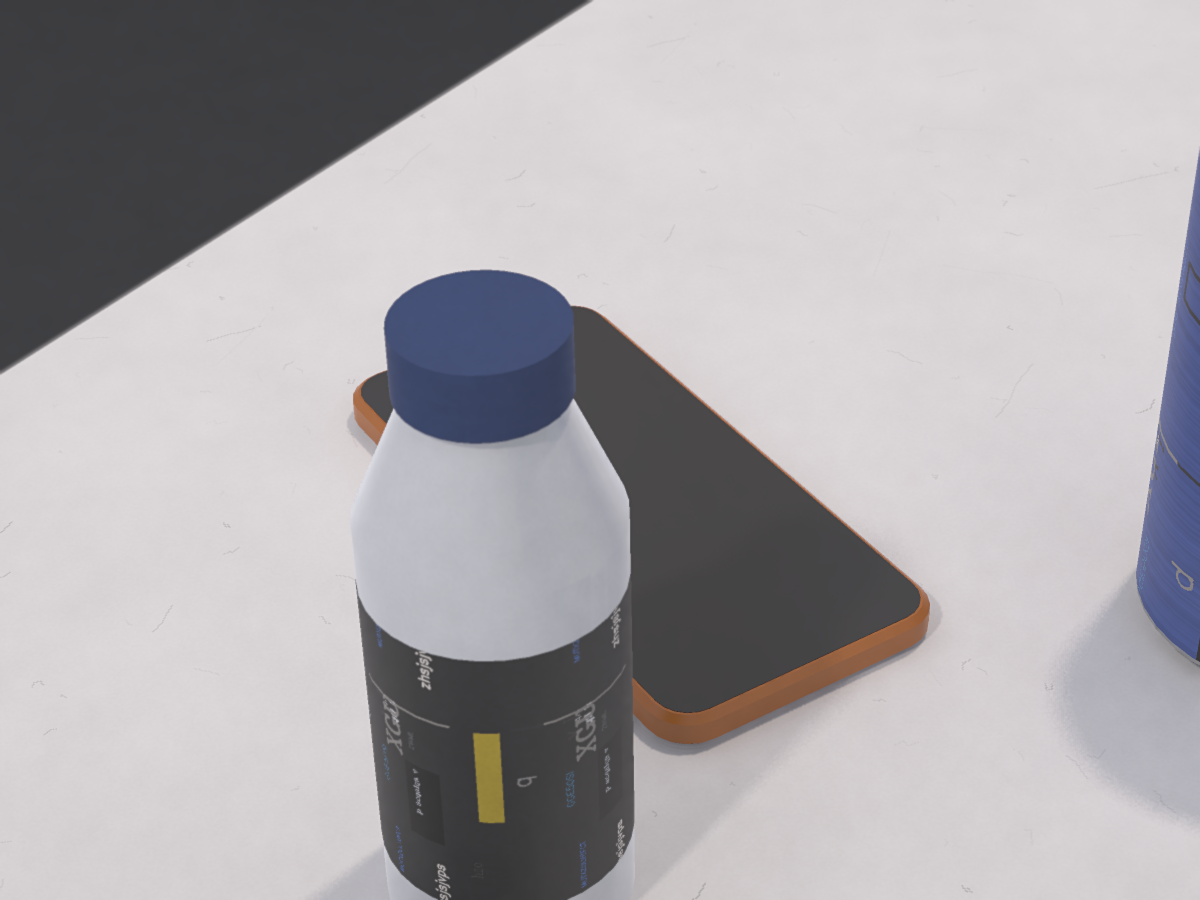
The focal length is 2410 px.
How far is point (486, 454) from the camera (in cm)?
37.9
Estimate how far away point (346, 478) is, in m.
0.555
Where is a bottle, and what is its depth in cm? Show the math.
Pixel: (495, 606)
Edge pixels: (356, 589), (630, 583)
Size in the image = sqrt((630 - 356)^2 + (589 - 583)^2) = 274 px
Real size ≈ 4.6 cm
Distance = focal length * real size / size in the image = 2410 * 4.6 / 274 = 40.5 cm
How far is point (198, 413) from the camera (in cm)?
57.6
